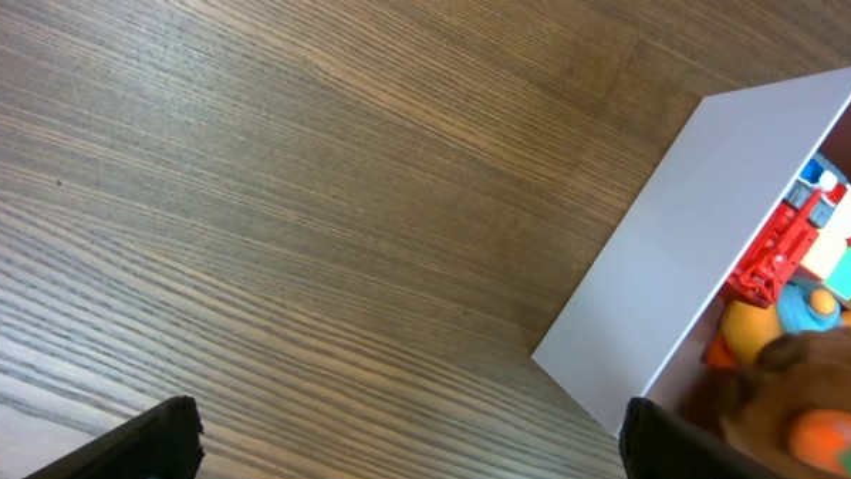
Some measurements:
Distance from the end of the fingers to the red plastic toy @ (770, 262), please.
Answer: 22.0 cm
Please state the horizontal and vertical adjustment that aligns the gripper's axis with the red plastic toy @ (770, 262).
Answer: right: 17.6 cm / down: 2.8 cm
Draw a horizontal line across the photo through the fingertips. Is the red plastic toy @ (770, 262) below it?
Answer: no
